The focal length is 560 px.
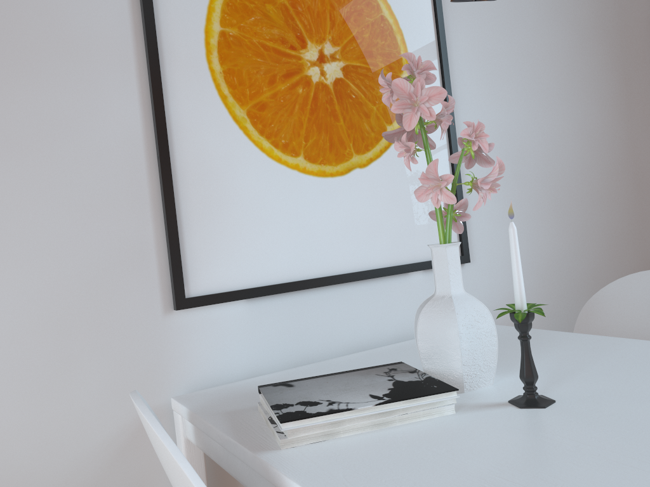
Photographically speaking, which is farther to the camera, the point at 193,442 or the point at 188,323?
the point at 188,323

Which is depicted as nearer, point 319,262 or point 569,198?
point 319,262

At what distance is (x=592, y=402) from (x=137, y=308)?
79 cm

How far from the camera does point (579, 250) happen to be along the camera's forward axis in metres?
1.75

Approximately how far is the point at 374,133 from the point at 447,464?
892mm

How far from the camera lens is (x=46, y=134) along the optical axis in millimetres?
1020

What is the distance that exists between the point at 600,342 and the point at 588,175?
0.83 m

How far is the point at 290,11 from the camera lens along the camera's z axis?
1.27 m

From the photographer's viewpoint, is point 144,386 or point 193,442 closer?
point 193,442

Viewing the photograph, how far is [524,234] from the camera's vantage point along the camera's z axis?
1633mm

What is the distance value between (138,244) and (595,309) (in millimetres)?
1195

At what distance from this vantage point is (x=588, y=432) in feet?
2.26

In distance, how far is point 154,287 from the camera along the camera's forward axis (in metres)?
1.10

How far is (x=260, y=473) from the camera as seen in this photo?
723 millimetres

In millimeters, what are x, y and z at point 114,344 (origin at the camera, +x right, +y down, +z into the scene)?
(-364, 202, 1058)

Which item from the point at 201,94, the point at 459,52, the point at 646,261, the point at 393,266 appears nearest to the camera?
the point at 201,94

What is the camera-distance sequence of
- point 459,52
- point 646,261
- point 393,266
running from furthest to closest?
point 646,261 → point 459,52 → point 393,266

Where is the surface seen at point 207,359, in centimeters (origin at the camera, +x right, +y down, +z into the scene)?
(-20, 25, 114)

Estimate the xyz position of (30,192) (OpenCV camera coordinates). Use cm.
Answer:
(-49, -8, 100)

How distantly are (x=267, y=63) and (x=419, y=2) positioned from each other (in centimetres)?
50

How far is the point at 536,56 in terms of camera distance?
1702mm

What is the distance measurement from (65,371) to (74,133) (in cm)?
44

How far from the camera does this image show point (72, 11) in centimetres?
105
